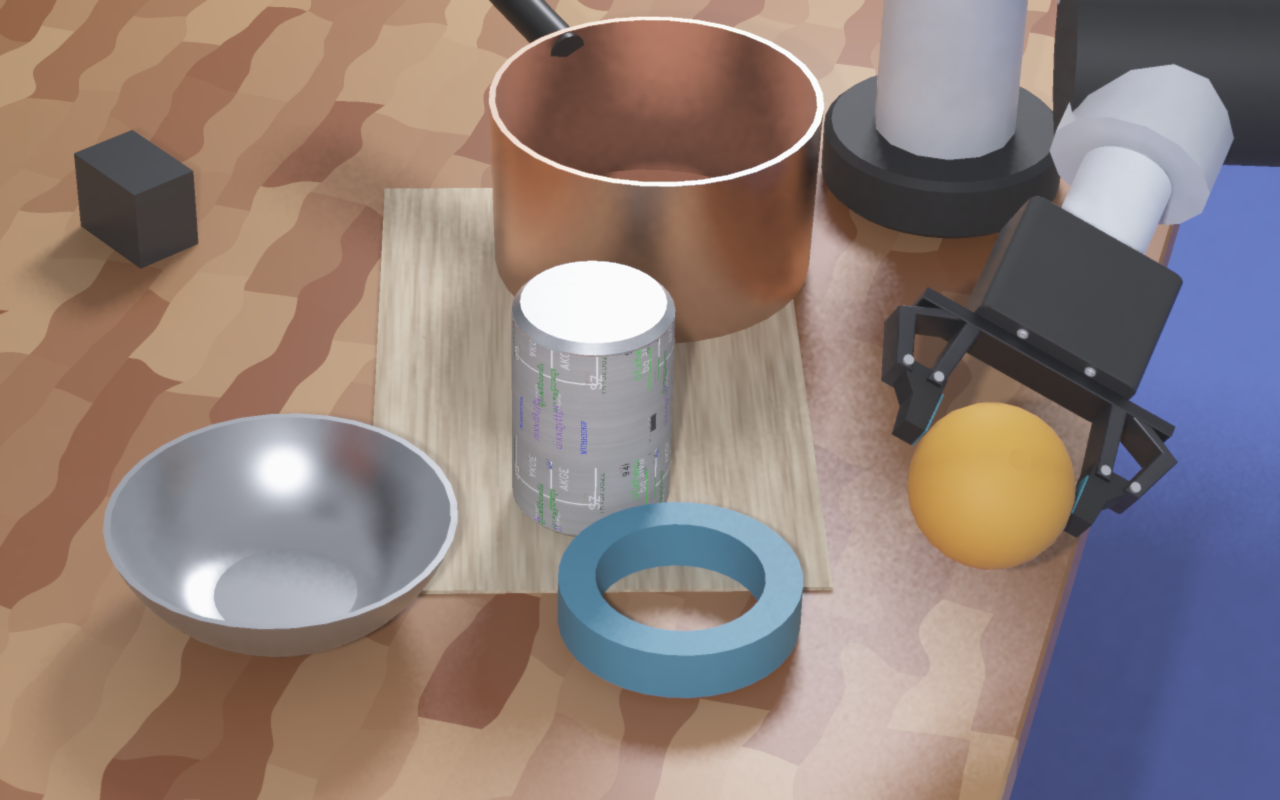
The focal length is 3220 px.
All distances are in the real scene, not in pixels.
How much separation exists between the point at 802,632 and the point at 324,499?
0.755 ft

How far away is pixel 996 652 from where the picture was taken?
143.4cm

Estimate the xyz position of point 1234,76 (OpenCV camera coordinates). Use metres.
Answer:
(0.268, -0.146, 1.450)

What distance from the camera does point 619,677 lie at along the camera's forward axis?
1404mm

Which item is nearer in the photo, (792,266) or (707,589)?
(707,589)

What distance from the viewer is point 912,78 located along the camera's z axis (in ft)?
5.55

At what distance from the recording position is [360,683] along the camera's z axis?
4.621ft

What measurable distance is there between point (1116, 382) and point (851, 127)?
37.5 cm

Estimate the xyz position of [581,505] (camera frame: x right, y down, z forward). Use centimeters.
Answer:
(-2.7, 4.8, 147.6)

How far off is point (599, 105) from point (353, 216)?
14.4cm

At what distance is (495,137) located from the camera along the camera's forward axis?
1.62 metres

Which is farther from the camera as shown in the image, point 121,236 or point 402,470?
point 121,236

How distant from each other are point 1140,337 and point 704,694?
0.808 feet

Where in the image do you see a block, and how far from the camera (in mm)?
[136,198], 1649 mm

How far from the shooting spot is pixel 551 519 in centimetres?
148.6

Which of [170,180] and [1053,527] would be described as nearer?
[1053,527]

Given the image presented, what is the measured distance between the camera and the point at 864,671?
4.664 feet

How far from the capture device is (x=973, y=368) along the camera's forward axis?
161.4 cm
